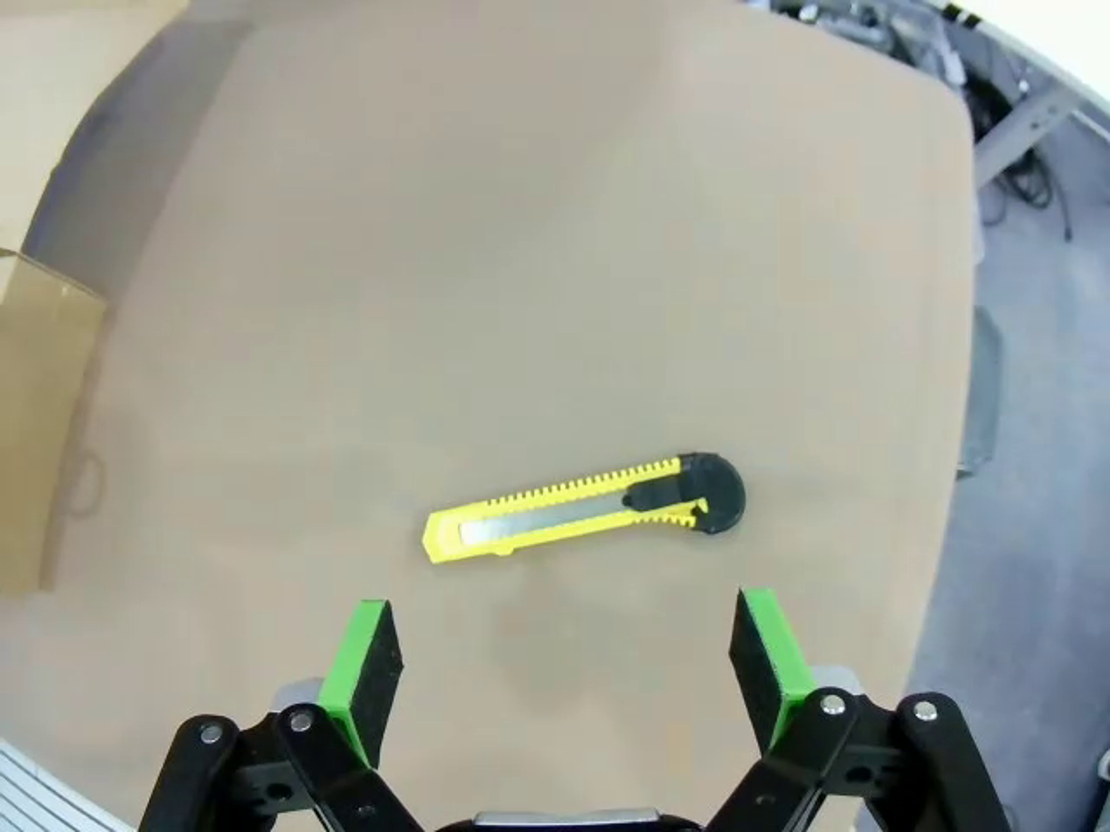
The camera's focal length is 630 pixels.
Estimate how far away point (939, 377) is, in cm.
29.6
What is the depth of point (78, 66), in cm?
23.9
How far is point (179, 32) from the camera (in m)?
0.323
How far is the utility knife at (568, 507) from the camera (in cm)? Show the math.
True size ≈ 14.6 cm
Opposite edges: (425, 523), (744, 489)
Size in the image = sqrt((744 - 425)^2 + (523 - 489)^2) = 321 px
Depth = focal length * true size / size in the image = 630 * 14.6 / 321 = 28.7 cm
